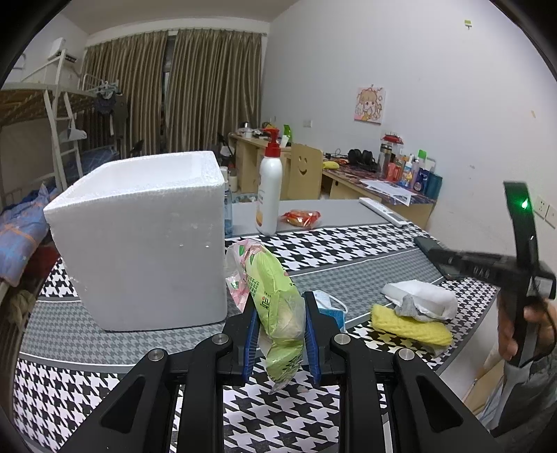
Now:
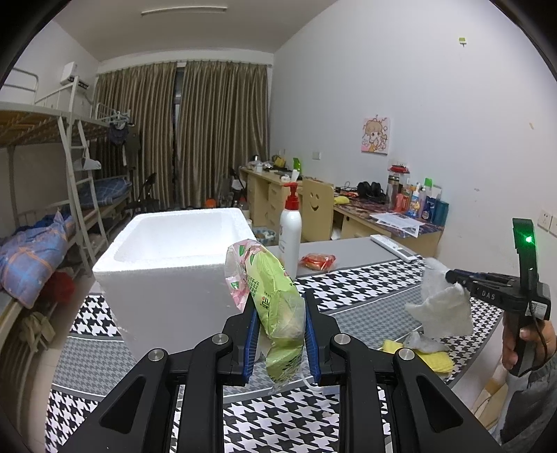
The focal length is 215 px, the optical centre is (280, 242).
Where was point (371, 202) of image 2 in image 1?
[361, 169]
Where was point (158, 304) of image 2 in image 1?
[105, 243]
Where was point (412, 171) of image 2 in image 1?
[406, 142]
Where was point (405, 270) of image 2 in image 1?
[395, 234]
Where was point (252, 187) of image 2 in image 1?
[241, 154]
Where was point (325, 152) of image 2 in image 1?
[317, 120]
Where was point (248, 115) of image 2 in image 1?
[239, 82]
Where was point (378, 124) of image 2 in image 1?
[373, 94]
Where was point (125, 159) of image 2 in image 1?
[112, 128]
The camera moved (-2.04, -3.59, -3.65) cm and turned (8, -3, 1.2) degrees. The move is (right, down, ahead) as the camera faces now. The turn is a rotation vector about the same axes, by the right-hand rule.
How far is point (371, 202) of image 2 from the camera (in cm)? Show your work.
Same point in image 1: (361, 169)
Lens distortion: too large to triangulate
Depth by eye ≈ 133.9 cm
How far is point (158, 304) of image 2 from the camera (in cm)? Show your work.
Same point in image 1: (105, 243)
Lens distortion: too large to triangulate
Depth by eye ≈ 17.4 cm
